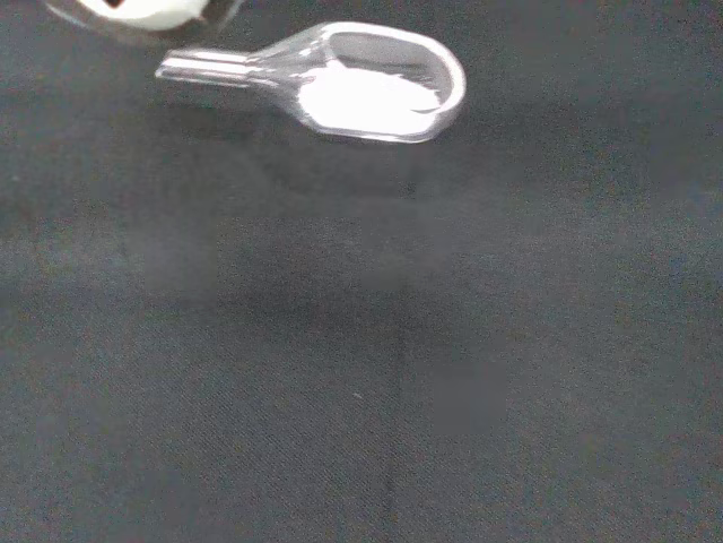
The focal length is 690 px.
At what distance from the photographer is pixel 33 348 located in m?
0.21

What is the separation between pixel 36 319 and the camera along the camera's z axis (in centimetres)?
21.1

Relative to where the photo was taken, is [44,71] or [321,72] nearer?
[321,72]

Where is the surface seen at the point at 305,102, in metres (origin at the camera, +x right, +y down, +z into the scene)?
(-0.020, -0.058, 0.235)

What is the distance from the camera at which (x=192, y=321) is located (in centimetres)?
20.7

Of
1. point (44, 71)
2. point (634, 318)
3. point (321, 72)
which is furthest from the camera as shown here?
point (44, 71)

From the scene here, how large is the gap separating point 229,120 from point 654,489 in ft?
0.58

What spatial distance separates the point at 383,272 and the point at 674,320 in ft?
0.28

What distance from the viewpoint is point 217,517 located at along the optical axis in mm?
178

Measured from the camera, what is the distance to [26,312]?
21.3 cm

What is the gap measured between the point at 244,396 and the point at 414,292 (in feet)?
0.19

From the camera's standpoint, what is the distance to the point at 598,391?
0.618 feet

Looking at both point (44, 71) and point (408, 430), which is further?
point (44, 71)

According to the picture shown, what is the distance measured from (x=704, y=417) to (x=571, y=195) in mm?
77

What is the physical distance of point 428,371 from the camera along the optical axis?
194mm

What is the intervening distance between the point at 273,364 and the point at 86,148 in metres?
0.11

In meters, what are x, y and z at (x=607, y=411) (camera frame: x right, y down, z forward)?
(0.065, 0.037, 0.185)

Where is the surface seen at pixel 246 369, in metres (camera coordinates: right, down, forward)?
(-0.034, 0.028, 0.198)

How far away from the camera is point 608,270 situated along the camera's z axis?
0.678ft

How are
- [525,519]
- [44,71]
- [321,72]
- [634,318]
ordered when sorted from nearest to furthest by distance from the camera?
[525,519] < [634,318] < [321,72] < [44,71]

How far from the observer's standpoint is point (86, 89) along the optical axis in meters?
0.26

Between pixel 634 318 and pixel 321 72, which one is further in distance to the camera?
pixel 321 72
